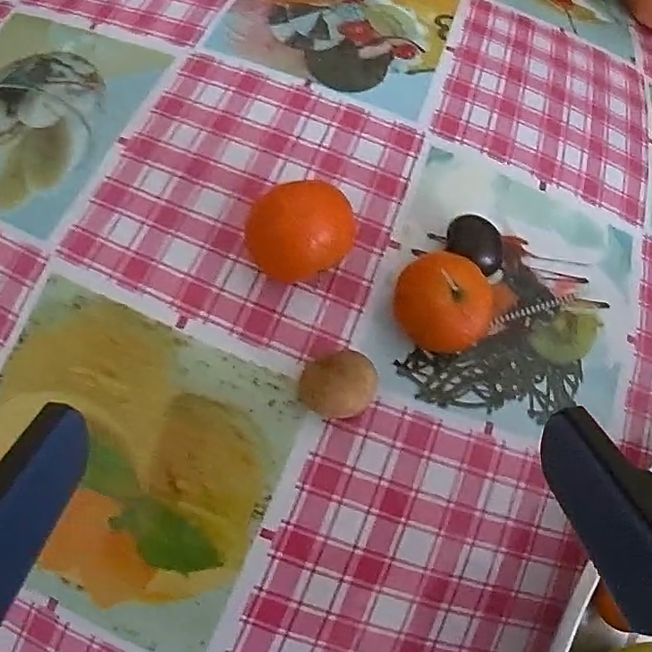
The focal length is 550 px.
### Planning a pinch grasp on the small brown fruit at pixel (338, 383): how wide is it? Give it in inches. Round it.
Best guess: 1in.

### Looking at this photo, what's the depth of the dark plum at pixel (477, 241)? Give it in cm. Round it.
About 21cm.

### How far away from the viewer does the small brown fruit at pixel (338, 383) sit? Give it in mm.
Estimated at 179mm.

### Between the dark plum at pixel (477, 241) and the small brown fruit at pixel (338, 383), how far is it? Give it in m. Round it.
They're about 0.08m apart.

